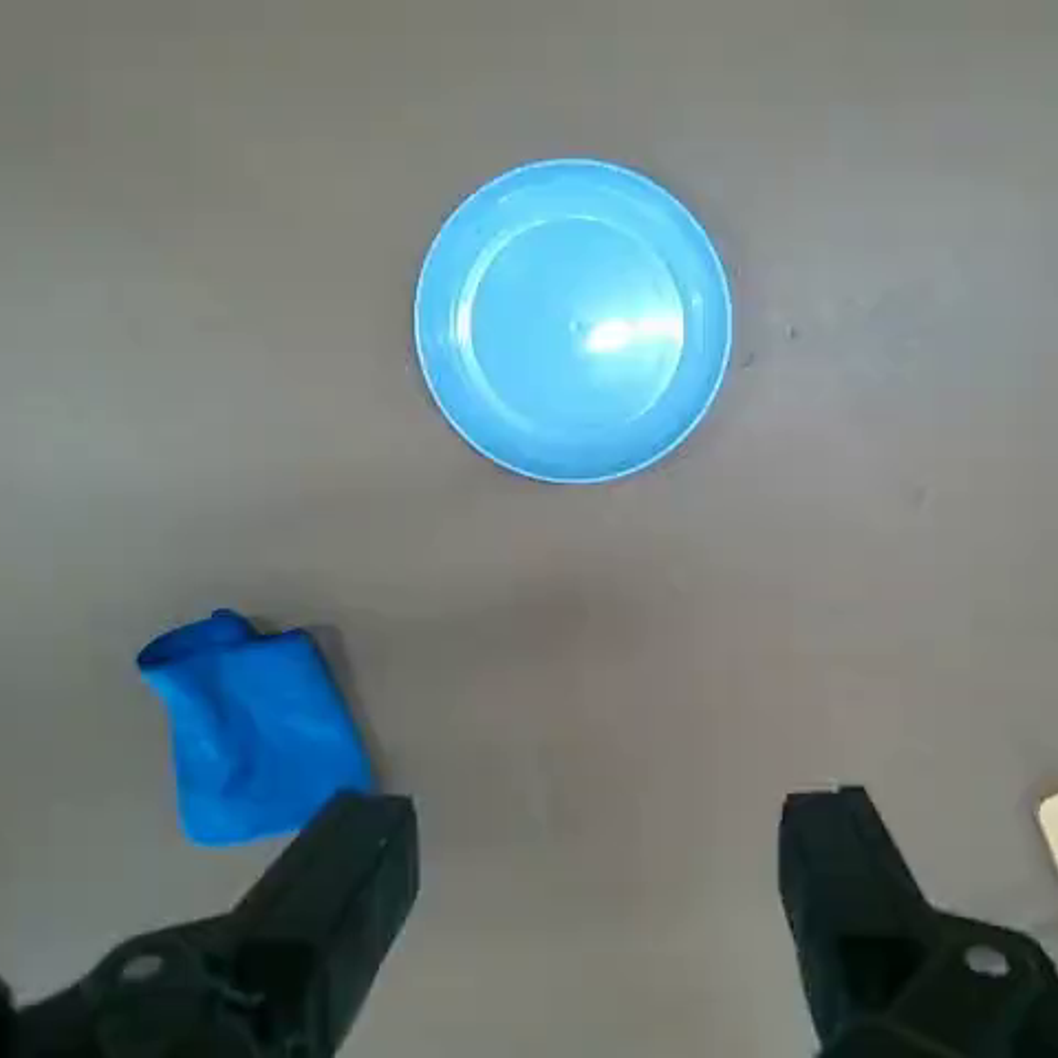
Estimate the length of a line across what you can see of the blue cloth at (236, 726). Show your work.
True span: about 11.1 cm
Edges: (172, 748), (337, 693)
Apparent span = sqrt((337 - 172)^2 + (748 - 693)^2) = 174 px
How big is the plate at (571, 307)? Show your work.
True span: about 19.7 cm
Edges: (573, 159), (573, 481)
Apparent span = 481 - 159 = 322 px
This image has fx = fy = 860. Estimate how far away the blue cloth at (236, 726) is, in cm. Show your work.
Distance from the camera = focal length * true span / apparent span = 860 * 11.1 / 174 = 54.9 cm
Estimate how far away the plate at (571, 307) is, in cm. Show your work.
Distance from the camera = focal length * true span / apparent span = 860 * 19.7 / 322 = 52.6 cm
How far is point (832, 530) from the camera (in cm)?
57.7
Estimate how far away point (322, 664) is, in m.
0.58
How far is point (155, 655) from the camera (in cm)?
56.0
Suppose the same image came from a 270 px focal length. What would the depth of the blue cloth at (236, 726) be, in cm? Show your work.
Distance from the camera = focal length * true span / apparent span = 270 * 11.1 / 174 = 17.2 cm
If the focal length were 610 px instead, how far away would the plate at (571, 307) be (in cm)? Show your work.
Distance from the camera = focal length * true span / apparent span = 610 * 19.7 / 322 = 37.3 cm
